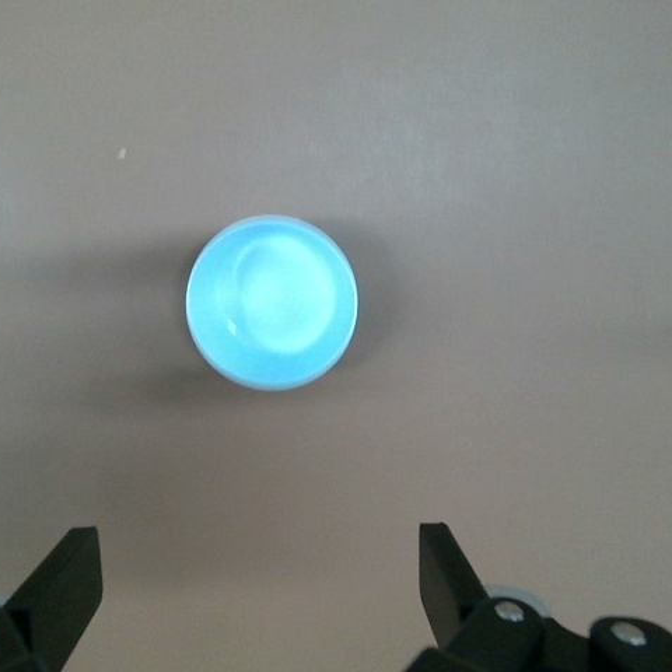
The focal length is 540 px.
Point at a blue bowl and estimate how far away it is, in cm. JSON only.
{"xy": [270, 301], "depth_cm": 42.4}
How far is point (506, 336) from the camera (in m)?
0.425
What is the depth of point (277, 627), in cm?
49.7
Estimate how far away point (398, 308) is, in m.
0.423
